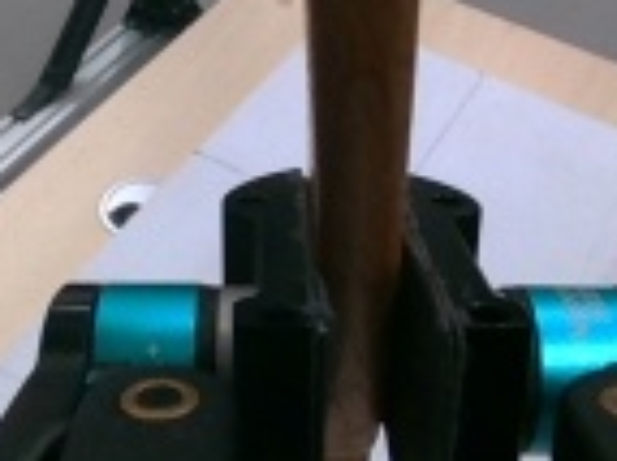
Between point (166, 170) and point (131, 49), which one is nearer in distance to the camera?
point (166, 170)

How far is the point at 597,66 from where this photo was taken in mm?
763

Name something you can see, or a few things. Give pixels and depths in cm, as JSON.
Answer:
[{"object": "wooden handle", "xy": [364, 15], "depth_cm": 7.1}]

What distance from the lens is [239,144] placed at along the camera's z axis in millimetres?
630

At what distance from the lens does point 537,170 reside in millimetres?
646

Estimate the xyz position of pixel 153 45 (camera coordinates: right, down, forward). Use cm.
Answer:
(-28.2, -33.5, 166.2)

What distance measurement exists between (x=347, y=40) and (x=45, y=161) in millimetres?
579

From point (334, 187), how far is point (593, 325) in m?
0.025

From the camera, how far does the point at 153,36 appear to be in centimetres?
166.5

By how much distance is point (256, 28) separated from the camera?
74.1 cm

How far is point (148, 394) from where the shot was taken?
0.072m

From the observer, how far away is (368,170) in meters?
0.081

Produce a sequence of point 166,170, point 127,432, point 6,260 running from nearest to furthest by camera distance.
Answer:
point 127,432 → point 6,260 → point 166,170

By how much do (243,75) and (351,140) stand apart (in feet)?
2.061

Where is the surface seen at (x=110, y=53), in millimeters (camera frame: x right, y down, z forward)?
(-354, -314, 1630)

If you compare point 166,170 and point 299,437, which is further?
point 166,170

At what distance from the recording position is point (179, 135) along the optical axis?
64.6 cm

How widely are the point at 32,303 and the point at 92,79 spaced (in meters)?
1.115
